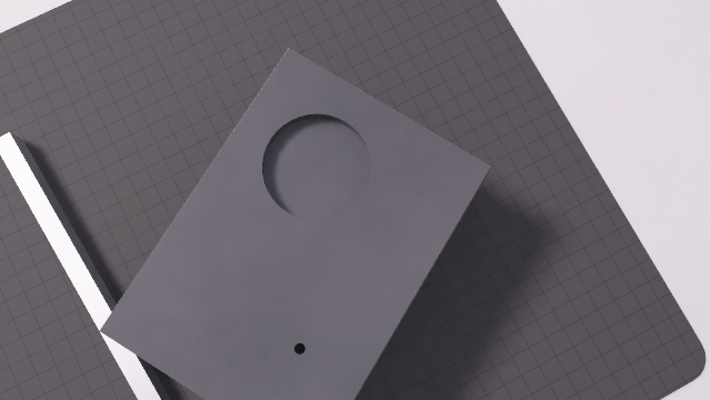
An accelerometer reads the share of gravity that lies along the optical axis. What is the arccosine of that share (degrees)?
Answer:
10 deg
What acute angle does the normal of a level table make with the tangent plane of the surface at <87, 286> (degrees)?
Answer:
89 deg
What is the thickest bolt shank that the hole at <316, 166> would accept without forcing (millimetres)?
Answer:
48 mm
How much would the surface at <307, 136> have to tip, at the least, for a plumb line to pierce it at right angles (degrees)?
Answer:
0 deg
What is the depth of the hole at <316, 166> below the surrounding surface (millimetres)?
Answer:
6 mm
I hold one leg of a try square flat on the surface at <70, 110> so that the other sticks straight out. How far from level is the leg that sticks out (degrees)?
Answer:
90 deg
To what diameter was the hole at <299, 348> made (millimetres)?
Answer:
5 mm
